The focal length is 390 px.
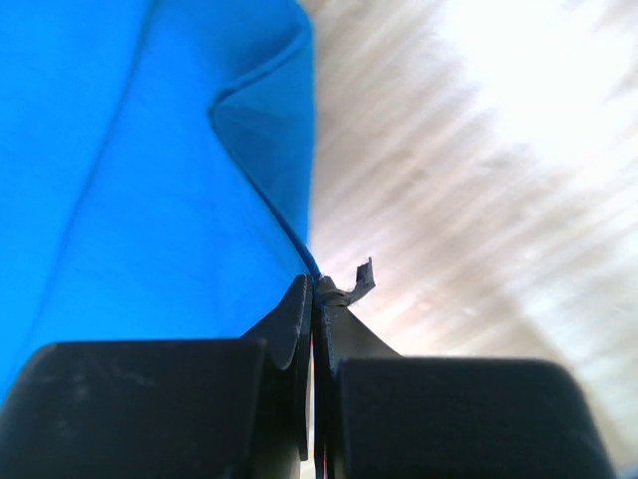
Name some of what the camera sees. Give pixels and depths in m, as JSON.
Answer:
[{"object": "blue t-shirt", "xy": [150, 170], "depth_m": 0.203}]

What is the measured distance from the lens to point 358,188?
19.8 cm

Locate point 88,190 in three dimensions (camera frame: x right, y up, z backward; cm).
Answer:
(-12.8, 2.7, -21.3)

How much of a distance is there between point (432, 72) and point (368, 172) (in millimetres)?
53

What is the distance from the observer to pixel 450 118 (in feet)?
0.580

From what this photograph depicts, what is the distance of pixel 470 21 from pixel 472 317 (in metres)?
0.155

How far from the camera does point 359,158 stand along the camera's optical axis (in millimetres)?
190

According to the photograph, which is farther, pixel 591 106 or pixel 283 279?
pixel 283 279

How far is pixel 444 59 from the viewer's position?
0.165 metres

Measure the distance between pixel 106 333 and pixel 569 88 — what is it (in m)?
0.302

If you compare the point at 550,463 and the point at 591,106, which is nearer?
the point at 550,463

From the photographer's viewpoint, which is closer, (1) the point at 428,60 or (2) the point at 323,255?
(1) the point at 428,60

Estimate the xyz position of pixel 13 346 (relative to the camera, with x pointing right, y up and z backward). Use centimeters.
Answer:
(-22.4, -7.8, -28.1)

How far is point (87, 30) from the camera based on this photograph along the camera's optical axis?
171 mm

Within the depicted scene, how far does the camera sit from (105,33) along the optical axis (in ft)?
0.561

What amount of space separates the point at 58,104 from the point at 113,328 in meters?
0.146

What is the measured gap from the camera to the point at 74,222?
0.224 m

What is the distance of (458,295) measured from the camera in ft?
0.730
